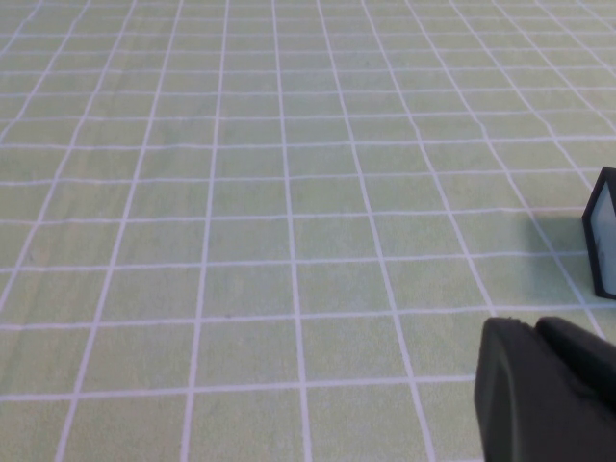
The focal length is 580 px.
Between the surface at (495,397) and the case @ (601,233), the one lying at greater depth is the case @ (601,233).
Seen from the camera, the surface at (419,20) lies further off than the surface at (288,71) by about ten centimetres.
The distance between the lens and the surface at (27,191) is thirty-seven centimetres.
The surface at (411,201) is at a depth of thirty-seven centimetres.
